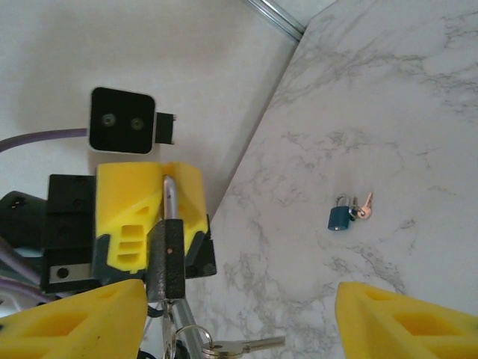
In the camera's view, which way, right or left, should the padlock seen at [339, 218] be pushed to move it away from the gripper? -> right
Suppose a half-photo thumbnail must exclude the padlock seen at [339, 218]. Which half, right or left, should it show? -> left
